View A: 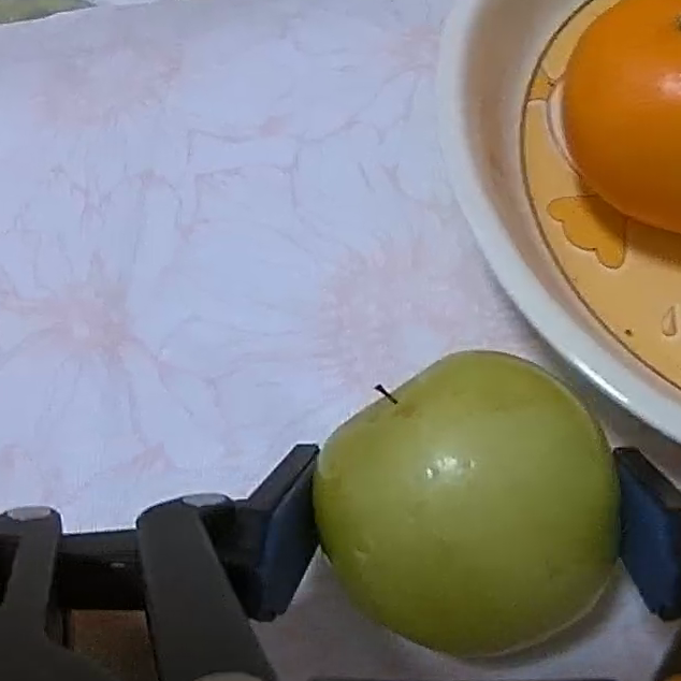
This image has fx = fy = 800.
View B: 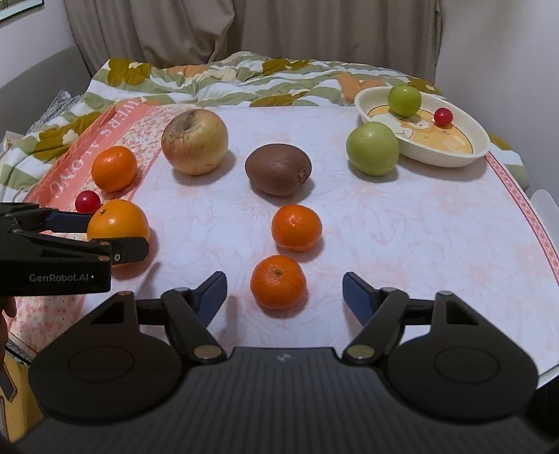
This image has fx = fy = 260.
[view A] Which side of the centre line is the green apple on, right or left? right
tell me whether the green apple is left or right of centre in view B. right
